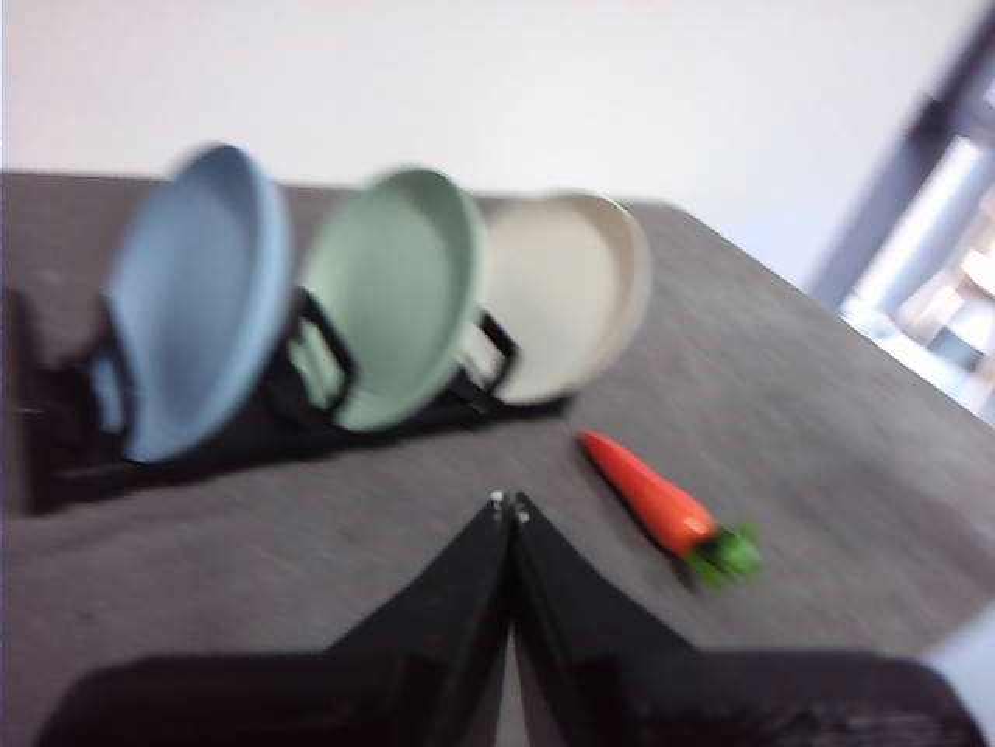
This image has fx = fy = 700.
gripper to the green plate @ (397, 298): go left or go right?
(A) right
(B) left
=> B
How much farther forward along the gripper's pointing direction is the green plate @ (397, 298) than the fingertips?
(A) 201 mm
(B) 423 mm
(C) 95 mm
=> B
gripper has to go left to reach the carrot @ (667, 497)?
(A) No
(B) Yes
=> A
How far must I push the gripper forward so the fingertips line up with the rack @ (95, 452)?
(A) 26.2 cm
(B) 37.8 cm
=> A
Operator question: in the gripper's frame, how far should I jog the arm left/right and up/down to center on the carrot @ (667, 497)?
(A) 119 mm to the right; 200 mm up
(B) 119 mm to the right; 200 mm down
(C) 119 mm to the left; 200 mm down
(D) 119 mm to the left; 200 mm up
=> B
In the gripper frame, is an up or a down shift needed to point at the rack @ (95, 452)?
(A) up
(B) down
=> B
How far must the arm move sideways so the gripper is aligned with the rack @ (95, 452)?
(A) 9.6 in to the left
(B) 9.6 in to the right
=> A
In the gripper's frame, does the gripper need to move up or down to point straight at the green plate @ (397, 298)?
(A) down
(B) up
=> A
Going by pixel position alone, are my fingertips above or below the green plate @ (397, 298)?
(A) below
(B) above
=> A
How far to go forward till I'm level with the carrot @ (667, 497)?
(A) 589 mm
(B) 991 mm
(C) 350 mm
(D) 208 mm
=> C
